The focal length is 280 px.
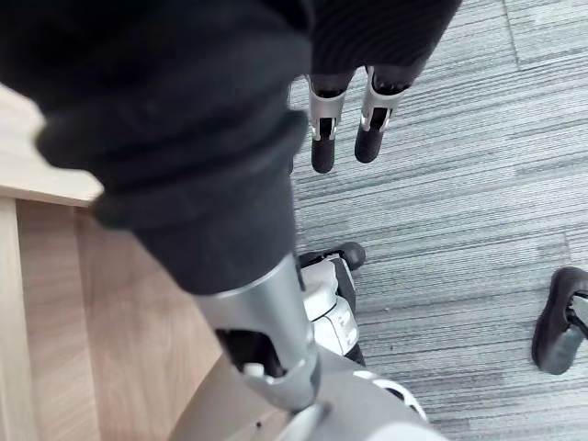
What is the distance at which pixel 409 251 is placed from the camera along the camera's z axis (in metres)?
0.543

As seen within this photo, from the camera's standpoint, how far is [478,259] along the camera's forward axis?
52.3 cm

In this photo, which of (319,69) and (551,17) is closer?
(319,69)

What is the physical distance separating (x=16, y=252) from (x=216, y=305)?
0.179 meters

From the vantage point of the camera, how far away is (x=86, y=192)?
0.668ft

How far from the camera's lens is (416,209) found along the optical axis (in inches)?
21.32

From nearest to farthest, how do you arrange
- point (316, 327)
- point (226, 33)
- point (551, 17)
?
1. point (226, 33)
2. point (316, 327)
3. point (551, 17)

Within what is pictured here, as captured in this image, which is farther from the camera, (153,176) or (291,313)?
(291,313)

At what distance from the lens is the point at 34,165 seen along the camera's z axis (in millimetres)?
172

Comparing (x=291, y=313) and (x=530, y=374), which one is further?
(x=530, y=374)

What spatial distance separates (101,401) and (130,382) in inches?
3.04

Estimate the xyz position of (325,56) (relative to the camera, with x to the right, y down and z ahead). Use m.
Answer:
(0.010, -0.044, 0.071)

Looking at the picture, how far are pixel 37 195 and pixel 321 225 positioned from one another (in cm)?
45.9

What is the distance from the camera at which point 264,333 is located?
65 millimetres

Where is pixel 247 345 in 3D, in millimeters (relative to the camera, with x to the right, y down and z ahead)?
(-9, 27, 66)

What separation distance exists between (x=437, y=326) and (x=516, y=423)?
0.220 m

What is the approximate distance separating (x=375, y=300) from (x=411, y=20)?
1.786 feet

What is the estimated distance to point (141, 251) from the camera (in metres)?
0.558

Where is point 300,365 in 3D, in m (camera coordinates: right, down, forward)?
(0.004, 0.035, 0.073)

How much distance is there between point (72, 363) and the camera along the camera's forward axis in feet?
1.741

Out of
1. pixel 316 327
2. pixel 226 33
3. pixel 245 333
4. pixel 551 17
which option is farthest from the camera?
pixel 551 17

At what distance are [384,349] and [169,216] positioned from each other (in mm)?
590

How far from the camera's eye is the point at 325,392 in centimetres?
10.7
